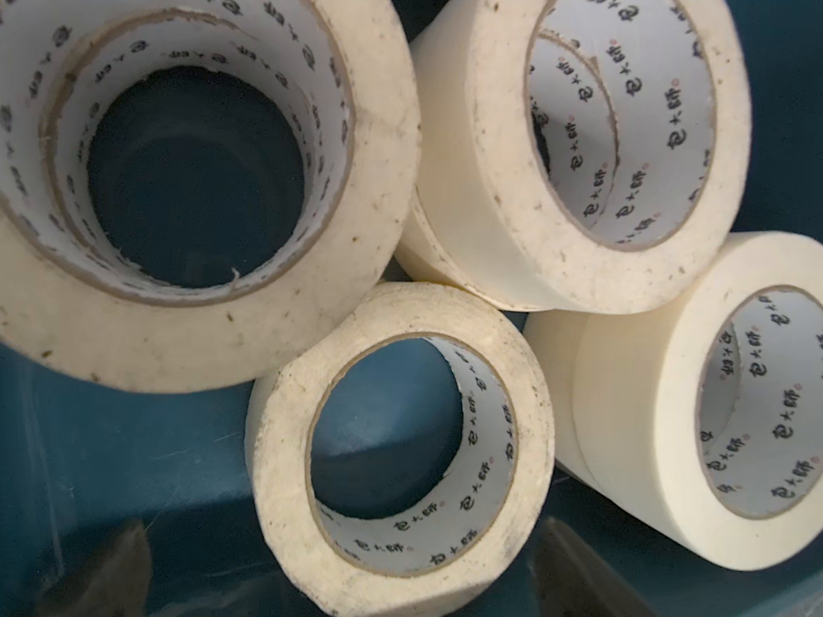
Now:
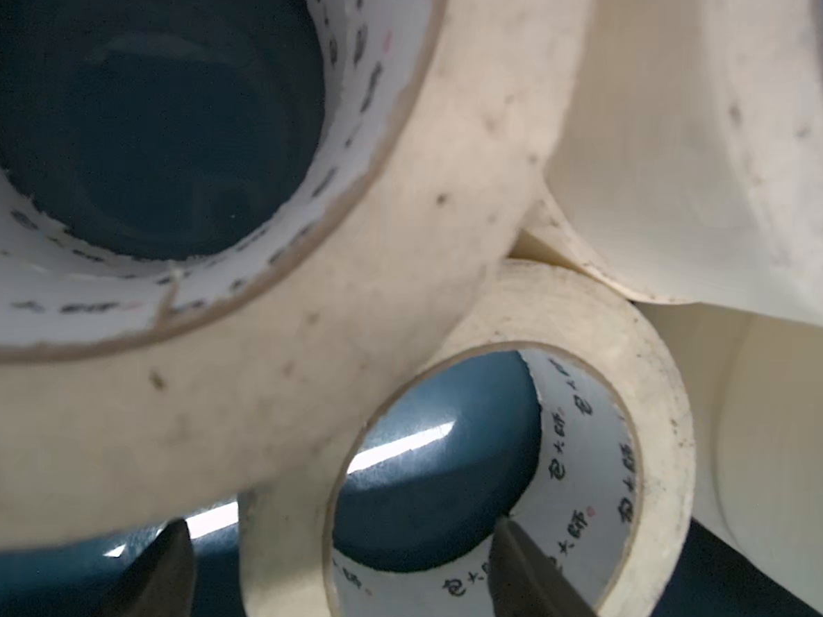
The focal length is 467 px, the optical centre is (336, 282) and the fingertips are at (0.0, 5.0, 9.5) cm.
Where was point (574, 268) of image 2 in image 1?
[458, 287]
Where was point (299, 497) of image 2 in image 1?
[290, 427]
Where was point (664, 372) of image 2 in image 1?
[524, 354]
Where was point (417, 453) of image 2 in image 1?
[373, 427]
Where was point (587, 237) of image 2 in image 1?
[462, 267]
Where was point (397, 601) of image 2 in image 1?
[359, 531]
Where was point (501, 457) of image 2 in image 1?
[436, 434]
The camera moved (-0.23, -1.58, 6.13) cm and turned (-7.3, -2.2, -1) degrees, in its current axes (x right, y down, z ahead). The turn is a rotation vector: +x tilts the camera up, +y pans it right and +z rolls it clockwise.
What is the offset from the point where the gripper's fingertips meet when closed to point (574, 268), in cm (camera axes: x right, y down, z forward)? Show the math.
Same point in image 1: (458, 287)
Lens distortion: small
Without the rotation = (458, 287) rotated by (7.3, 2.2, 1) degrees = (479, 229)
Parallax in x = 479 − 574 = -95 px
Pixels from centre = 479 − 336 = 143 px
Depth = (focal length × move right − pixels from centre × move ahead) ÷ parallax = (467 × (-0.23) − 143 × 6.13) ÷ (-95) = (-107.41 − 876.59) ÷ (-95) = -984 ÷ (-95) = 10.4 cm
Right of the camera = (x − centre x) × depth ÷ focal length = (574 − 336) × 10.4 ÷ 467 = 5.3 cm
Down from the camera = (y − centre y) × depth ÷ focal length = (268 − 282) × 10.4 ÷ 467 = -0.3 cm
From the fingertips = (right, down, depth) − fingertips = (5.3, -0.3, 10.4) − (0.0, 5.0, 9.5) = (5.3, -5.3, 0.9) cm
Between the fingers? no
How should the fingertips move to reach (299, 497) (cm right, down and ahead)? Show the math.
Same point in image 1: (290, 427)
Lens distortion: small
Without the rotation = (290, 427) rotated by (7.3, 2.2, 1) degrees = (307, 363)
Parallax in y = 363 − 497 = -134 px
Pixels from centre = 363 − 282 = 81 px
Depth = (focal length × move down − pixels from centre × move ahead) ÷ parallax = (467 × (-1.58) − 81 × 6.13) ÷ (-134) = (-737.86 − 496.53) ÷ (-134) = -1234.39 ÷ (-134) = 9.2 cm
Right of the camera ≈ -0.7 cm
Down from the camera ≈ 4.0 cm
From the fingertips = (right, down, depth) − fingertips = (-0.7, 4.0, 9.2) − (0.0, 5.0, 9.5) = (-0.7, -1.0, -0.3) cm
Between the fingers? maybe
